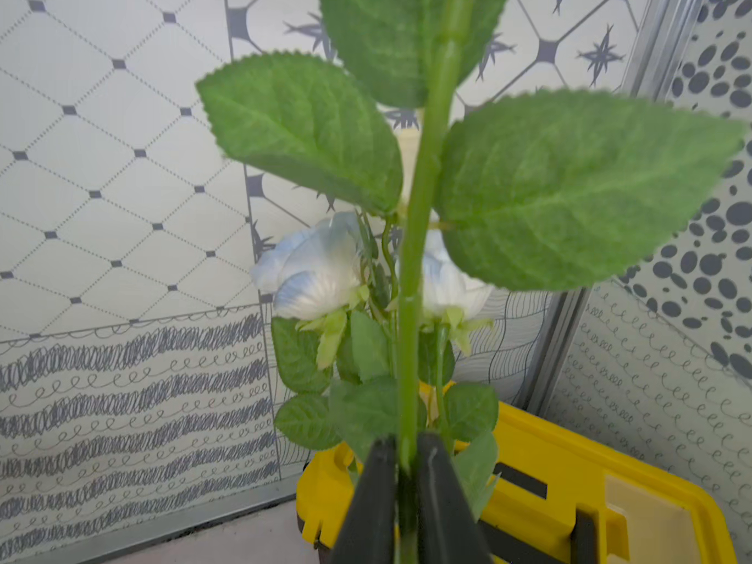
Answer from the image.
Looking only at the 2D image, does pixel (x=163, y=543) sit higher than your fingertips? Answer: no
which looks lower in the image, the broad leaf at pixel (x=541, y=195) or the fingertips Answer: the fingertips
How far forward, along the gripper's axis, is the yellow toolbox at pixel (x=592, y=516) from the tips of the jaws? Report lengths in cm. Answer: 12
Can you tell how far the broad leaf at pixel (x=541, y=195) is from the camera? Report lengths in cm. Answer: 7
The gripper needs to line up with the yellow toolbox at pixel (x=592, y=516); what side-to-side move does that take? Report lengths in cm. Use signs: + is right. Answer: 16
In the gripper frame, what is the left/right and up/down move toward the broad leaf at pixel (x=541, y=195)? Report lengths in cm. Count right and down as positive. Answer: 2, -6
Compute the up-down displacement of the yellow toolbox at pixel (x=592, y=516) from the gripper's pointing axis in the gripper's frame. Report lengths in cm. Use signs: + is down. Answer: 24
